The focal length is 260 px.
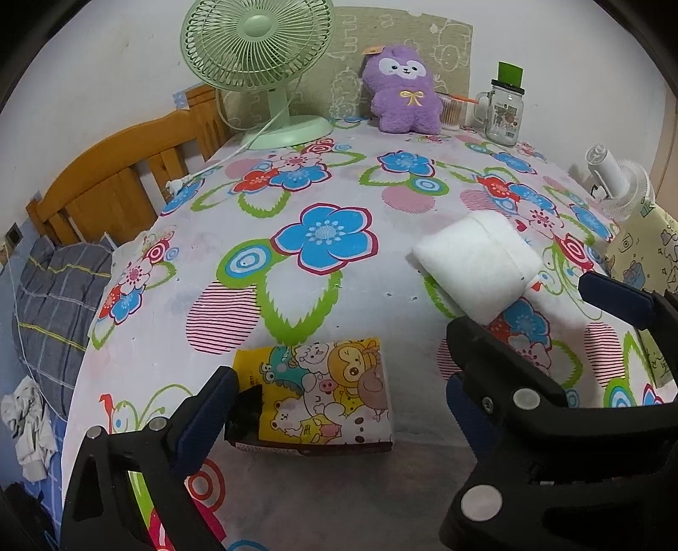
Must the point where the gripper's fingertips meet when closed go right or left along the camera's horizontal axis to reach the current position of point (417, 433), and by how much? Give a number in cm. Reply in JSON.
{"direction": "right", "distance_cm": 3.7}

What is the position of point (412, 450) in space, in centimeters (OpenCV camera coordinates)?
(3.4, 7.4, 10.6)

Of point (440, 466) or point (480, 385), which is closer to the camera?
point (480, 385)

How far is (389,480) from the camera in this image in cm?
9.8

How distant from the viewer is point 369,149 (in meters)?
0.335

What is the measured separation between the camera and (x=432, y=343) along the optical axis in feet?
0.467

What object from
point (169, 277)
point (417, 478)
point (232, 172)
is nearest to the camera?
point (417, 478)

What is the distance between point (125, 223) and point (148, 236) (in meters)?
0.575

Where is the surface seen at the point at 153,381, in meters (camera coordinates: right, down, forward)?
(-0.122, 0.055, 0.130)

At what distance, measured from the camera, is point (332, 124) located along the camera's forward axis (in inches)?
17.58

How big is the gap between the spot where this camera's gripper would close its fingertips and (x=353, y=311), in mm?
39

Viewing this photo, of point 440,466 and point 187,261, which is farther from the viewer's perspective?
point 187,261

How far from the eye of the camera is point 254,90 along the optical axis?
0.277 meters

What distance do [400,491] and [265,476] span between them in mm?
64

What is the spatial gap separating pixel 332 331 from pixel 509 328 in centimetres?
11.6

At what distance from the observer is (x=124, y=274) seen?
0.635 ft

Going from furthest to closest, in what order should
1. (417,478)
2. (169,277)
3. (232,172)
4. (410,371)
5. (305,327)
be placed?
(232,172), (169,277), (305,327), (410,371), (417,478)

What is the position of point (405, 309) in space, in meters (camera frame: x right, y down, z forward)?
(0.039, 0.008, 0.158)

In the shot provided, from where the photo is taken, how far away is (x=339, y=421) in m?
0.096

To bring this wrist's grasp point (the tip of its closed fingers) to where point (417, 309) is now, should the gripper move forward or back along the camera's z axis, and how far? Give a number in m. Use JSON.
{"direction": "forward", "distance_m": 0.027}

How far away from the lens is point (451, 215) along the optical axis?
22.1 cm

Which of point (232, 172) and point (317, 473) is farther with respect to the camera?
point (232, 172)

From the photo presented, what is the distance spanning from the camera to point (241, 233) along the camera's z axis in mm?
218

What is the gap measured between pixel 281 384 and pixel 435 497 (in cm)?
9.1

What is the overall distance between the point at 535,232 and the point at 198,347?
1.019 ft

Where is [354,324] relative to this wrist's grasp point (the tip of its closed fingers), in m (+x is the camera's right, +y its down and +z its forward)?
(0.008, -0.018, 0.023)

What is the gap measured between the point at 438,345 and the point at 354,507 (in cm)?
9.9
